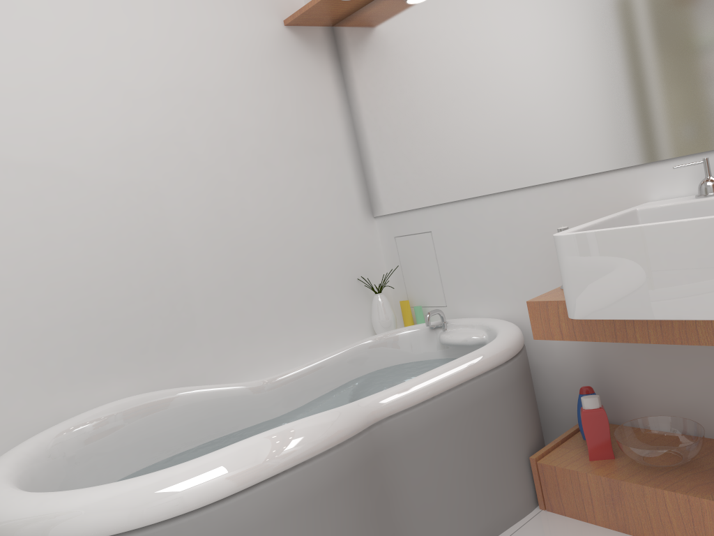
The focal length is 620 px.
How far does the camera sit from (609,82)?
1904 mm

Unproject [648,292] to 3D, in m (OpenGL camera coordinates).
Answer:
(0.66, -0.06, -1.40)

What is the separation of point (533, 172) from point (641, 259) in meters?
0.85

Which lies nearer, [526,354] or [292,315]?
[526,354]

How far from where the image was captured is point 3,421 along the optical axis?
1920 mm

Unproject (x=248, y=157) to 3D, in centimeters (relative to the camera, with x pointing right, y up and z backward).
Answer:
(-44, 45, -251)

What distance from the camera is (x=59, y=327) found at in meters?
2.03

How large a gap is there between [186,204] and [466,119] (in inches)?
43.6

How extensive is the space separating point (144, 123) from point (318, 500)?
152 centimetres

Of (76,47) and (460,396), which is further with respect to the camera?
(76,47)

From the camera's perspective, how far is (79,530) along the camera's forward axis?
47.1 inches

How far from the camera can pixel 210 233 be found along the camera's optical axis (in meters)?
2.39

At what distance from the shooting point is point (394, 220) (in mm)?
2805

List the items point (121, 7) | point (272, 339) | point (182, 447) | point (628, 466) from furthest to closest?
point (272, 339), point (121, 7), point (182, 447), point (628, 466)

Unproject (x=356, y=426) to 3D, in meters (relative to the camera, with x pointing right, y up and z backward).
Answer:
(0.00, -0.41, -1.58)

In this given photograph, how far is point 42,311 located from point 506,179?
1.66 metres

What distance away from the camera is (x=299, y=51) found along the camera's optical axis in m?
2.69

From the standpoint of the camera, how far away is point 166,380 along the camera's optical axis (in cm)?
224

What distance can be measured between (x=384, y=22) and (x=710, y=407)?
1862 millimetres

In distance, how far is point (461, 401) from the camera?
6.18 ft

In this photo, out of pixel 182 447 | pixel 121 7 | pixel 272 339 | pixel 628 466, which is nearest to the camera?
pixel 628 466

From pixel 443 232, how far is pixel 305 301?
25.7 inches
